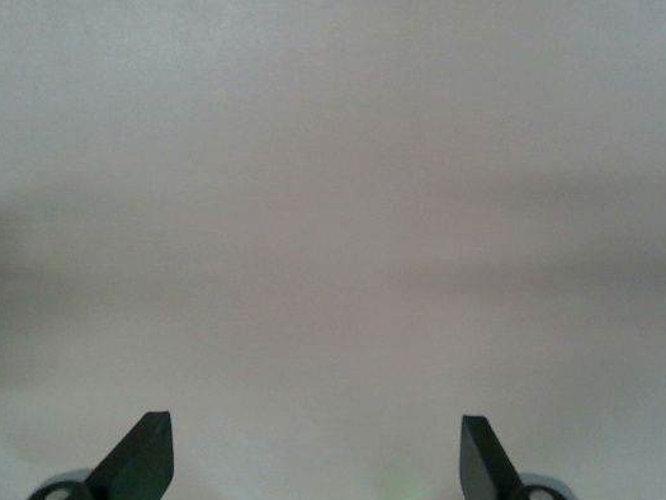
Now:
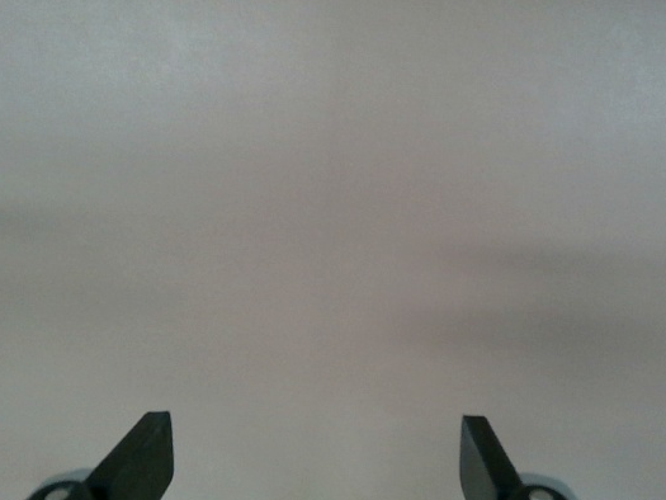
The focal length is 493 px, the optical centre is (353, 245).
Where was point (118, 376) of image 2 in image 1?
[206, 358]
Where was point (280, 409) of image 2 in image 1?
[371, 378]
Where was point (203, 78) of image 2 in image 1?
[260, 40]
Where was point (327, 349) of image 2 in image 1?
[415, 314]
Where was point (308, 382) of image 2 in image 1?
[398, 349]
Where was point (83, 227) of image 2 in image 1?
[154, 214]
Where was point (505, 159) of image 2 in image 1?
[598, 90]
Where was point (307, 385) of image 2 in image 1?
[397, 352]
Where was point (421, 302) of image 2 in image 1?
[512, 256]
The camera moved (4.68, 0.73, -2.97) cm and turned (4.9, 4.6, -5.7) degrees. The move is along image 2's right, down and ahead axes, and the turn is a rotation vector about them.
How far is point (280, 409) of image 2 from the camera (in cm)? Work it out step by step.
Same point in image 1: (371, 378)
Lens distortion: small
Corrected for the turn = (371, 378) rotated by (-4.9, -4.6, 5.7) degrees = (316, 424)
Shift in x = 316 − 280 = 36 px
Pixels from centre = 316 − 353 = -37 px
Depth = (focal length × move right − pixels from centre × move ahead) / shift = (493 × 4.68 − (-37) × (-2.97)) / 36 = (2307.24 − 109.89) / 36 = 2197.35 / 36 = 61.0 cm
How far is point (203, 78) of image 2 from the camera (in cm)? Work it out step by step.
Same point in image 1: (260, 40)
Lens distortion: small
Corrected for the turn = (260, 40) rotated by (-4.9, -4.6, 5.7) degrees = (241, 75)
Shift in x = 241 − 203 = 38 px
Pixels from centre = 241 − 353 = -112 px
Depth = (focal length × move right − pixels from centre × move ahead) / shift = (493 × 4.68 − (-112) × (-2.97)) / 38 = (2307.24 − 332.64) / 38 = 1974.6 / 38 = 52.0 cm
